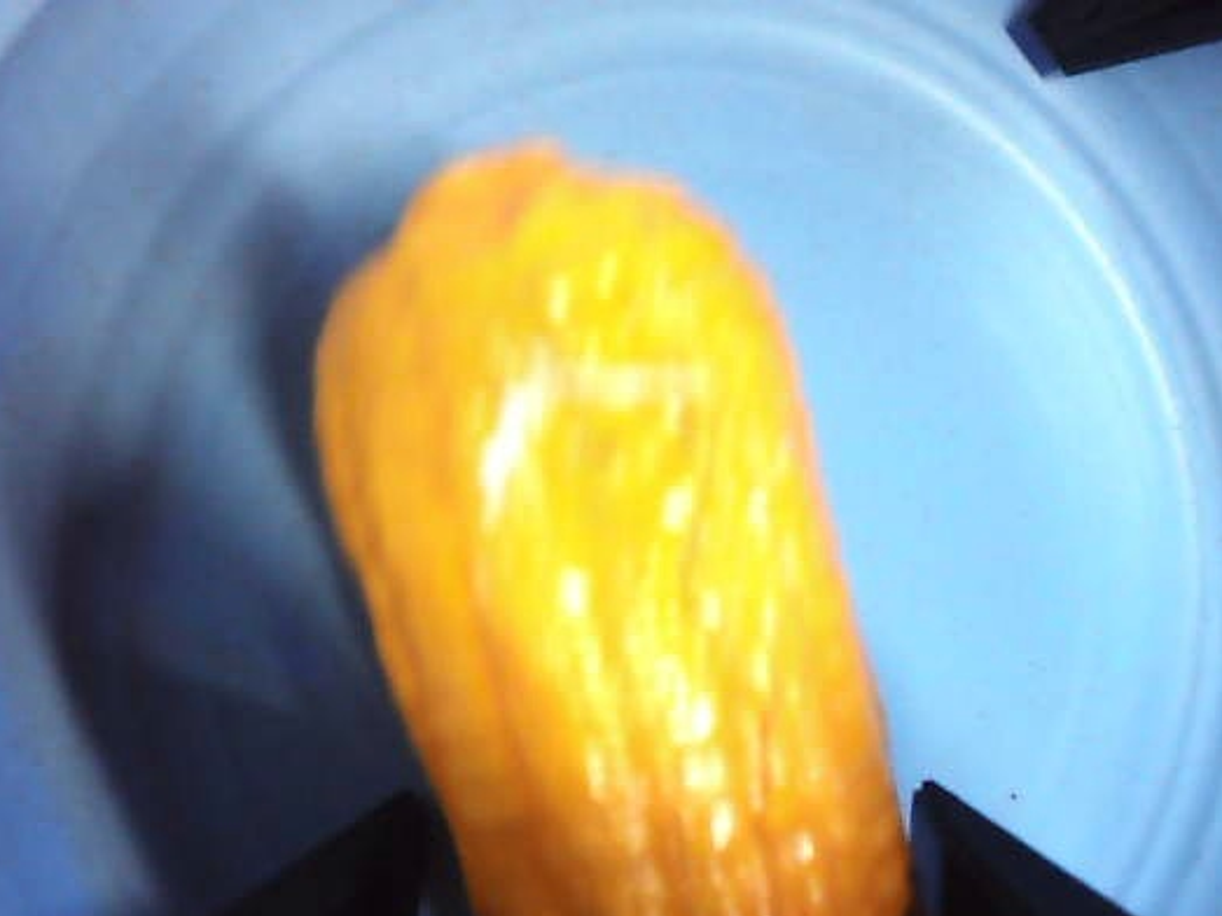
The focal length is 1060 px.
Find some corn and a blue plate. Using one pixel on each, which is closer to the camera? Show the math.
Corn: pixel (632, 702), depth ≈ 8.9 cm
Blue plate: pixel (1122, 468), depth ≈ 17.4 cm
Depths: 8.9 < 17.4
Answer: corn
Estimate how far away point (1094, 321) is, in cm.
17.0
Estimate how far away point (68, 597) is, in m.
0.107
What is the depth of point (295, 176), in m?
0.115
